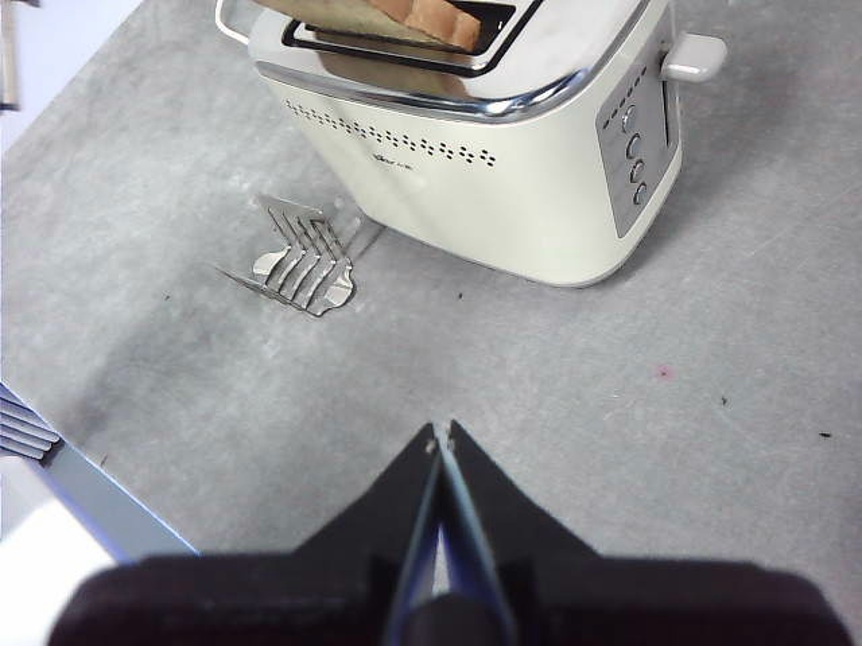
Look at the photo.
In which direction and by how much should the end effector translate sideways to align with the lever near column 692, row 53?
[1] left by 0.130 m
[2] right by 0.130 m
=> 2
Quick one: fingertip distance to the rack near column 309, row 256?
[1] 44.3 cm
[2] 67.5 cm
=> 1
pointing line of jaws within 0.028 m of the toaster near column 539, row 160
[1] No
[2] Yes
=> 1
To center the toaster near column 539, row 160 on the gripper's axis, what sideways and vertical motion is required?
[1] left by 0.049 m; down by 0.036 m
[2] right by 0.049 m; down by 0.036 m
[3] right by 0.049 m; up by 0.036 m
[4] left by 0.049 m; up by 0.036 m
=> 3
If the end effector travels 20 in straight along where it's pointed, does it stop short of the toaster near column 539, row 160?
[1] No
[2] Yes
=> 1
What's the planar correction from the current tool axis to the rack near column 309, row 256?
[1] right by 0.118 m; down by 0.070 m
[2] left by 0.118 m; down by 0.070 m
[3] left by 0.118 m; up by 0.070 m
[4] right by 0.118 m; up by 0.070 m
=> 2
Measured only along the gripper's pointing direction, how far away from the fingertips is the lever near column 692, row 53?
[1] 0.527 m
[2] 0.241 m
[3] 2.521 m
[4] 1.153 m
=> 2
